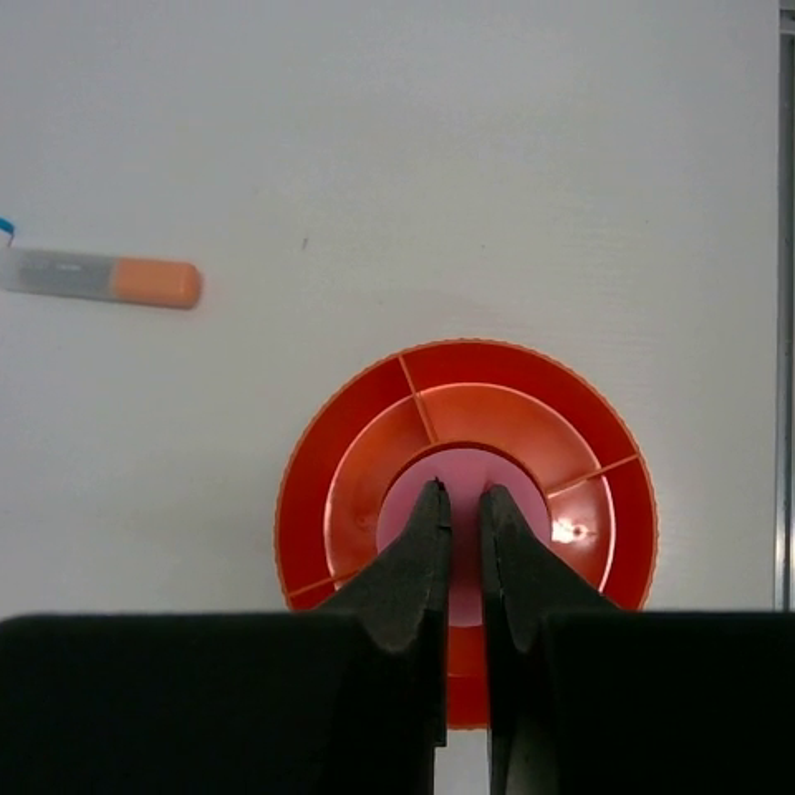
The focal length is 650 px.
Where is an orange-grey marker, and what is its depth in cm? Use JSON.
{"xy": [156, 282], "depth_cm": 35.3}
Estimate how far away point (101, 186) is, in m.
0.381
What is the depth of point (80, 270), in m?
0.362
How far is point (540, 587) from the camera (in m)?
0.088
